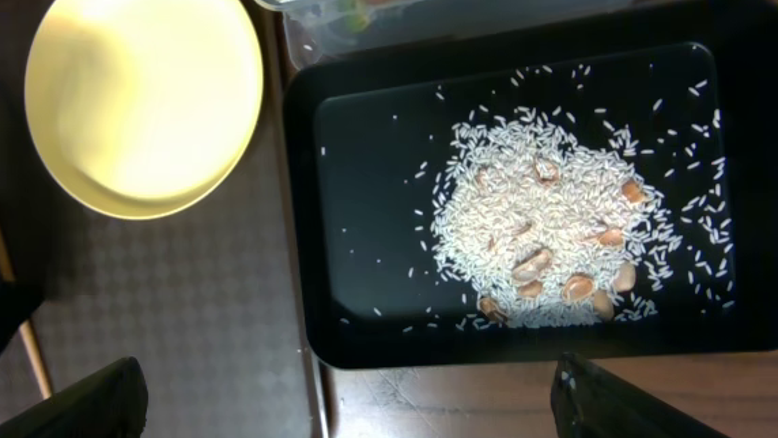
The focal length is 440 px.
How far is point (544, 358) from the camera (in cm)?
25.1
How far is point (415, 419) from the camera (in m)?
0.300
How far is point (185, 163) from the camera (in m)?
0.321
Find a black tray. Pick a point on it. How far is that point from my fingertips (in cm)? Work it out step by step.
Where the fingertips would meet: pixel (339, 395), depth ≈ 9.5 cm
Black tray: pixel (720, 26), depth ≈ 24.4 cm
Forward = object depth - fingertip depth = 24.4 - 9.5 = 14.9 cm
Right of the fingertips ≈ 21.2 cm
Down from the fingertips ≈ -15.0 cm
Straight-line distance = sqrt(forward^2 + right^2 + down^2) = sqrt(14.9^2 + 21.2^2 + (-15.0)^2) = 29.9 cm
